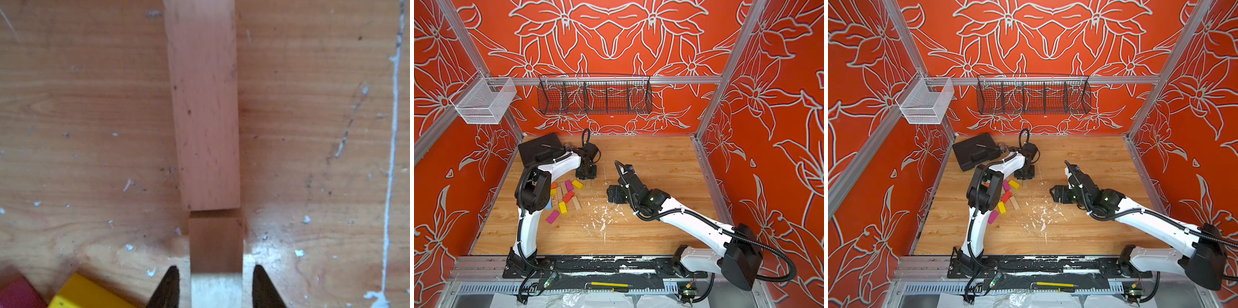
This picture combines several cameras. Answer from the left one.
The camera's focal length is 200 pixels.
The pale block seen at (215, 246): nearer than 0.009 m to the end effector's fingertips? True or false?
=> False
